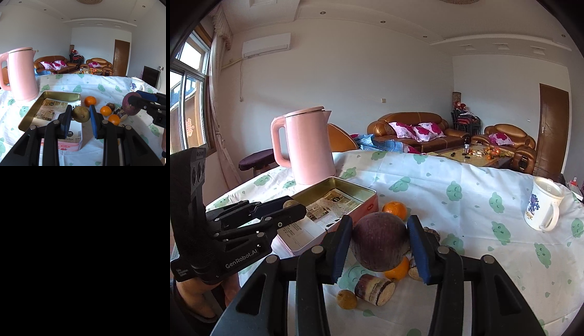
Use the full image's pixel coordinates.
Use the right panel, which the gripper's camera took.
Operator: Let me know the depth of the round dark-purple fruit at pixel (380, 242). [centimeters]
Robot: Approx. 10.2 centimeters
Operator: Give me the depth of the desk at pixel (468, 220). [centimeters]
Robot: Approx. 28.1 centimeters
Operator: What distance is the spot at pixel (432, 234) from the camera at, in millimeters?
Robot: Approx. 94 millimeters
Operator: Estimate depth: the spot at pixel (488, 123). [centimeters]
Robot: Approx. 325.7 centimeters
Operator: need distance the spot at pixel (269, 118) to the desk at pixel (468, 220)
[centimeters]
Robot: Approx. 259.4 centimeters
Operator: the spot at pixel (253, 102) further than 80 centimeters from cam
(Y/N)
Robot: Y
